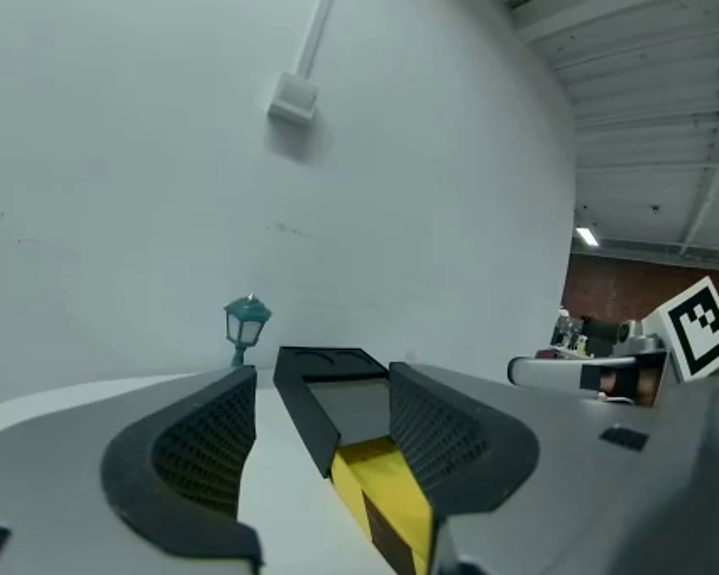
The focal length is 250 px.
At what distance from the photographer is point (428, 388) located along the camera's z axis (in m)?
0.10

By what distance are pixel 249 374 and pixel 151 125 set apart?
0.50m

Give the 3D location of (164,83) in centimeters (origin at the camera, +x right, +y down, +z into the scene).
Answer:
(-35.8, -36.9, 29.2)

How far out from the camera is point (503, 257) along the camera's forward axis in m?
1.00

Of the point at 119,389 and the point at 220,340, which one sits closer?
the point at 119,389

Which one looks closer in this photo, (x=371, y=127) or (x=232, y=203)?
(x=232, y=203)

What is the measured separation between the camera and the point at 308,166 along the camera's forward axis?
49.2 centimetres

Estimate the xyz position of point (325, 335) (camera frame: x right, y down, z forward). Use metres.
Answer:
(-0.080, 0.118, 0.615)

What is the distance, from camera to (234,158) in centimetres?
40.7

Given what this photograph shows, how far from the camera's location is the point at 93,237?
304 millimetres

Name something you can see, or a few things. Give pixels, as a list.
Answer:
- box (379,487)

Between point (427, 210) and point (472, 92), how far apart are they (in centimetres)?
52.9

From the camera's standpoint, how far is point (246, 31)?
333mm

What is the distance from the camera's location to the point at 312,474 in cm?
31.5

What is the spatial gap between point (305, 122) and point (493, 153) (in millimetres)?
772

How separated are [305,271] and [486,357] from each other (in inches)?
36.90

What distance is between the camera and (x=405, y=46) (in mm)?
544

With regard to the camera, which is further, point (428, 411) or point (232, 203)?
point (232, 203)
